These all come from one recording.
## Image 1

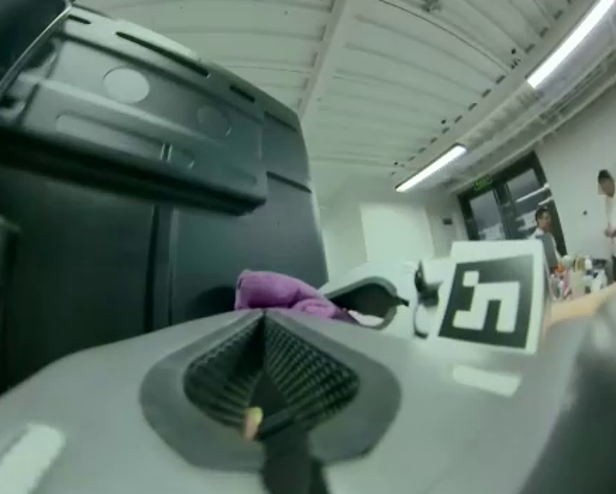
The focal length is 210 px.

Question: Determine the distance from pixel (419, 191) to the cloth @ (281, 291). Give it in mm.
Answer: 4251 mm

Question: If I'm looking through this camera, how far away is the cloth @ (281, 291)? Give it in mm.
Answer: 204 mm

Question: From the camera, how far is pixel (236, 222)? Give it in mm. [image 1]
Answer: 224 mm

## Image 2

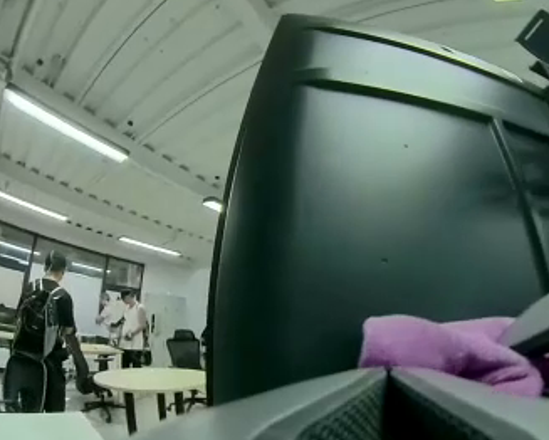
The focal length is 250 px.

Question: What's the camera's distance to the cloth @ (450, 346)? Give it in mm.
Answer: 95 mm

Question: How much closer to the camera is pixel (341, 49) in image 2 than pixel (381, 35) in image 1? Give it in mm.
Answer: 829 mm

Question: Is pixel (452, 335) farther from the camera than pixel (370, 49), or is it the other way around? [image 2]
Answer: pixel (370, 49)

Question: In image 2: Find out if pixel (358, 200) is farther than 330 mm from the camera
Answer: no

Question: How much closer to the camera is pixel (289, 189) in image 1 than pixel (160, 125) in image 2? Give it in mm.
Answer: 2159 mm

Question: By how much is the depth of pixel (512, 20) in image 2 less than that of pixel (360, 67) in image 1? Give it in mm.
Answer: 510 mm

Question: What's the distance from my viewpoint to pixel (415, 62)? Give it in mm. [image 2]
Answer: 275 mm

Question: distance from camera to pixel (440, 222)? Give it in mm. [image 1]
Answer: 3800 mm

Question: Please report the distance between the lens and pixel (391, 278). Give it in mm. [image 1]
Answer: 193 mm

